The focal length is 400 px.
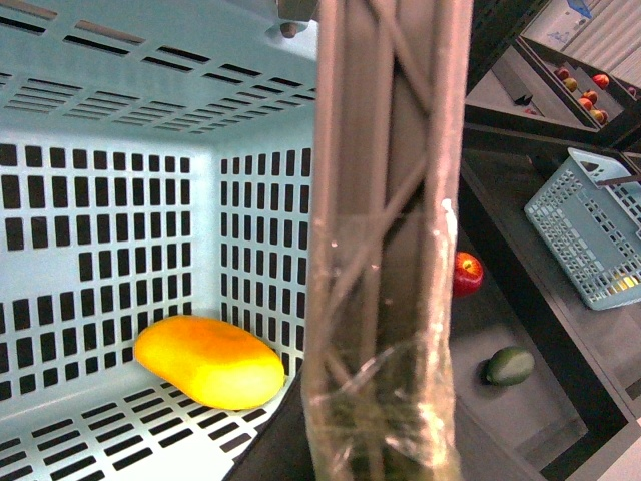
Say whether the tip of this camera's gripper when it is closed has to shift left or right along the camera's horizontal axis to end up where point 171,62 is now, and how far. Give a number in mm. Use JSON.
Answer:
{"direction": "left", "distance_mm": 76}

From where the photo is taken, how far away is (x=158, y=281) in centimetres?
33.9

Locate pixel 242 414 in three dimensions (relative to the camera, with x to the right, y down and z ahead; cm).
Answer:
(-5.6, 12.3, 29.0)

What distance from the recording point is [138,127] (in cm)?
29.4

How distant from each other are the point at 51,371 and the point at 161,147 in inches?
7.32

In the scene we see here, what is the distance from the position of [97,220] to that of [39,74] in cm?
13.4

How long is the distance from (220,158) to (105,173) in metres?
0.09

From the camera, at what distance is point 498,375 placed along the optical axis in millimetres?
648

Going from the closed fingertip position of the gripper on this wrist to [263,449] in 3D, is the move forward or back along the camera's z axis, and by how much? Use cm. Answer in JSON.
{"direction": "back", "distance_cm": 4.3}

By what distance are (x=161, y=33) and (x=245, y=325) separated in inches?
9.95

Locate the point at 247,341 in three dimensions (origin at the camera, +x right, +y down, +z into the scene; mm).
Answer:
(-57, 76, 318)

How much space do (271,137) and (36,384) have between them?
0.801ft

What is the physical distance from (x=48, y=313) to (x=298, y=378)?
0.28m

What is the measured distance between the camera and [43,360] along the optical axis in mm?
284

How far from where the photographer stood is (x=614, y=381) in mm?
700

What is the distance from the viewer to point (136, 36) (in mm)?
153

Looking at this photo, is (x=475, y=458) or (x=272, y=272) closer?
(x=475, y=458)

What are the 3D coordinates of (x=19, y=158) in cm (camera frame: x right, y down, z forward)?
(-19.2, -5.6, 25.3)

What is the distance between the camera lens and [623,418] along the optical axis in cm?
65.8

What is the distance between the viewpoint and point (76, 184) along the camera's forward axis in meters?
0.28

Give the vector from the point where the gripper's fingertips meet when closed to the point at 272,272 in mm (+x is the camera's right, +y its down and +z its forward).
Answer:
(-48, 2, 218)

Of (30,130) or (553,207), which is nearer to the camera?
(30,130)

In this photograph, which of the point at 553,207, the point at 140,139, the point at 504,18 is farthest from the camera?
the point at 553,207

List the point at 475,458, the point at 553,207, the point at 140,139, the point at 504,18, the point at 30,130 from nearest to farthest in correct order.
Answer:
the point at 475,458 → the point at 30,130 → the point at 140,139 → the point at 504,18 → the point at 553,207

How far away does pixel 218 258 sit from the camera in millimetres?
367

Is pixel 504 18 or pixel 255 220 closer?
pixel 255 220

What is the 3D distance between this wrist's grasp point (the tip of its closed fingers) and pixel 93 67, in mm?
168
